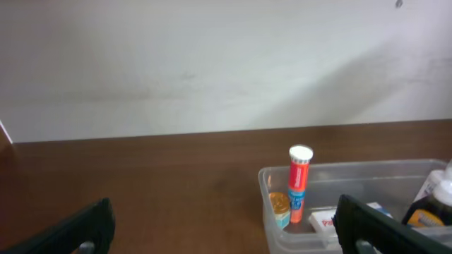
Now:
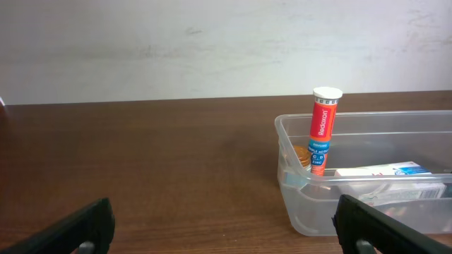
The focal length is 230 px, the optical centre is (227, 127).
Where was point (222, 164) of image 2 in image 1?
[215, 206]
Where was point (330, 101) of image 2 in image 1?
[302, 161]
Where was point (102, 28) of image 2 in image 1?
[104, 74]
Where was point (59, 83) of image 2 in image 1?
[64, 122]
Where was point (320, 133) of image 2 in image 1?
[296, 185]
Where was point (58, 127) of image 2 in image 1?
[64, 167]
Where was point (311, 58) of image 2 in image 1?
[295, 96]
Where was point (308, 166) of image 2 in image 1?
[288, 211]
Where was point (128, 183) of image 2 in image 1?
[133, 226]
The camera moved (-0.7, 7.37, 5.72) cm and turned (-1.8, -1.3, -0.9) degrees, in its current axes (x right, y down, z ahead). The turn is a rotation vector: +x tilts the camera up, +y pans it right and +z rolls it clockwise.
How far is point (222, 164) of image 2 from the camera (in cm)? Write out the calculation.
In image 1: (215, 206)
Lens distortion: small
With the camera's turn undone = (215, 206) rotated by (1.8, 1.3, 0.9) degrees = (219, 198)
Parallax in y = 198 - 164 = 34 px
Pixels from centre = 198 - 127 = 71 px
Depth = (focal length * move down - pixels from centre * move ahead) / parallax = (230 * 7.37 - 71 * 5.72) / 34 = (1695.1 - 406.12) / 34 = 1288.98 / 34 = 37.9 cm
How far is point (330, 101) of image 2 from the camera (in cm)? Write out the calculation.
In image 1: (302, 161)
Lens distortion: small
With the camera's turn undone = (302, 161) rotated by (1.8, 1.3, 0.9) degrees = (307, 155)
Parallax in y = 155 - 101 = 54 px
Pixels from centre = 155 - 127 = 28 px
Depth = (focal length * move down - pixels from centre * move ahead) / parallax = (230 * 7.37 - 28 * 5.72) / 54 = (1695.1 - 160.16) / 54 = 1534.94 / 54 = 28.4 cm
